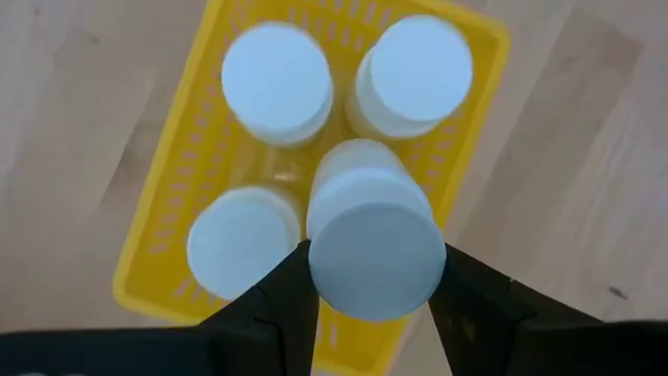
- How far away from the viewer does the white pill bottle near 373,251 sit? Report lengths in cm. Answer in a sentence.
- The distance from the camera to the white pill bottle near 373,251 is 8.8 cm.
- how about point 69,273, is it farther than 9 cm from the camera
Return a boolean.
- true
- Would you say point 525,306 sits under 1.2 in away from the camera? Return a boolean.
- false
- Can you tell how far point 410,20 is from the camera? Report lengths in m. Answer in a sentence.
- Along the camera's viewing axis, point 410,20 is 0.123 m out.
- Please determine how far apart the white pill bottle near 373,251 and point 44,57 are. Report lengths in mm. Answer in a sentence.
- The distance from the white pill bottle near 373,251 to point 44,57 is 210 mm.
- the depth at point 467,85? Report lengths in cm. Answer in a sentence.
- Point 467,85 has a depth from the camera of 12.4 cm.
